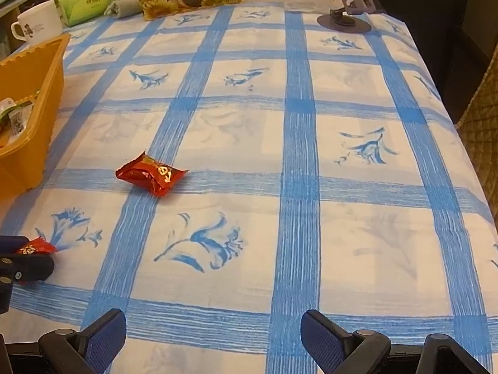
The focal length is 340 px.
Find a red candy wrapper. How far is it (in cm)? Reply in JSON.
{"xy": [145, 172], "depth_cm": 24.9}
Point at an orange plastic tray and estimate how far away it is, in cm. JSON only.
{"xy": [11, 170], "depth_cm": 24.9}
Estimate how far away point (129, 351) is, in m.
0.19
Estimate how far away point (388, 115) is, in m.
0.28
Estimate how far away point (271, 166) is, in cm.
25.9
